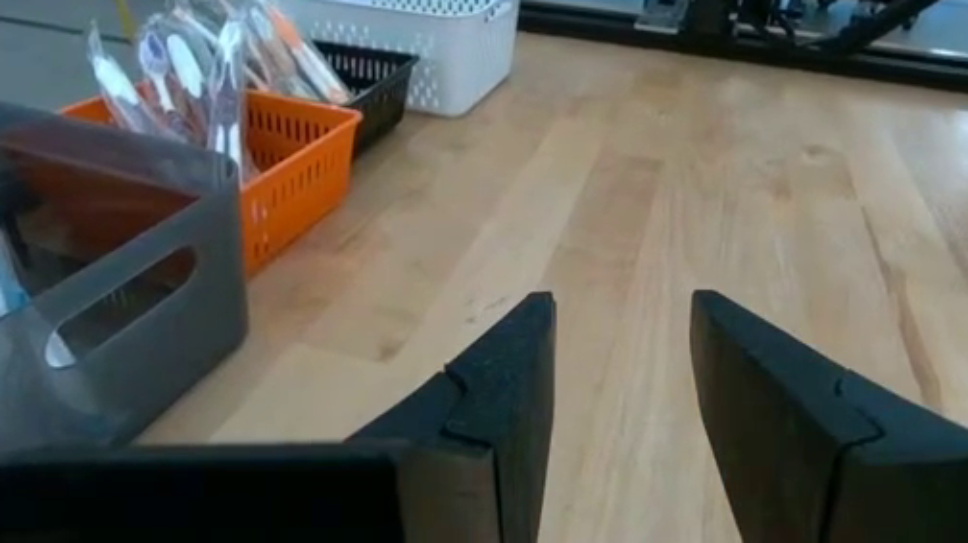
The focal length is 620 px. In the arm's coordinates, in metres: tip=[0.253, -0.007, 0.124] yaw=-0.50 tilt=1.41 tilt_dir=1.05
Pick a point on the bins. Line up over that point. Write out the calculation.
Bins: pixel (300, 183)
Where the gripper would land: below the picture
Offset right in the picture ≈ -0.142 m
Offset up in the picture ≈ 0.210 m
Picture right, in the arm's axes = (cos(yaw), sin(yaw)) = (cos(-0.50), sin(-0.50)) = (0.878, -0.479)
Picture up, in the arm's axes = (-sin(yaw), cos(yaw)) = (0.479, 0.878)
Move = offset right × picture right + offset up × picture up = -0.142 × (0.878, -0.479) + 0.210 × (0.479, 0.878) = (-0.024, 0.252) m
Goal = tip + move = (0.253, -0.007) + (-0.024, 0.252) = (0.229, 0.245) m
Length of the move = √((-0.024)² + 0.252²) = 0.253 m
Lined up before the move (within 0.02 m)? 0.253 ≥ 0.02, so no
